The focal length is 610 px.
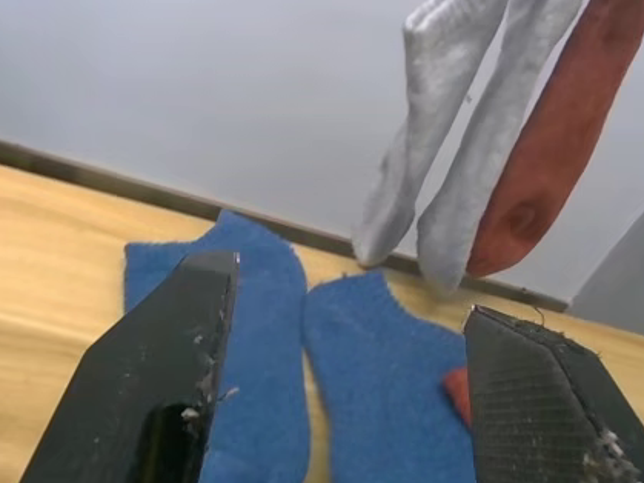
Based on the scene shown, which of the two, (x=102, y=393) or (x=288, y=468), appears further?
(x=288, y=468)

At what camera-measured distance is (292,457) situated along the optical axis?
24.7 cm

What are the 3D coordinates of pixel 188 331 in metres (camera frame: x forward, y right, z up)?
(0.070, -0.016, -0.011)

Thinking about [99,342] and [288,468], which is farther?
[288,468]

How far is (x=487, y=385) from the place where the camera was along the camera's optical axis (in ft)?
0.293

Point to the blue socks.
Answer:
[239,348]

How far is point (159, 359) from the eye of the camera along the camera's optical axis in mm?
65

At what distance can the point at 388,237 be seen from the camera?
358 mm

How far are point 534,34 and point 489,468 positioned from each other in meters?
0.228

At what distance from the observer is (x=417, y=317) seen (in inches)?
12.97

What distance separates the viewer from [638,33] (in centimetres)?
29.3

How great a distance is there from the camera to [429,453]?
0.847 ft

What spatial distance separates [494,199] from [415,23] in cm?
10.0

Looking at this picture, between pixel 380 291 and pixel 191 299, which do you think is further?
pixel 380 291

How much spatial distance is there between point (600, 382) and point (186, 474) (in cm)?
4.8

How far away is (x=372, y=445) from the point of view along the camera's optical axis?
0.259 m

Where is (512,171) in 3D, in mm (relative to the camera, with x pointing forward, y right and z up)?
(308, 95, 35)

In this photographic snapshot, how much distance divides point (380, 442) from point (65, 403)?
220mm
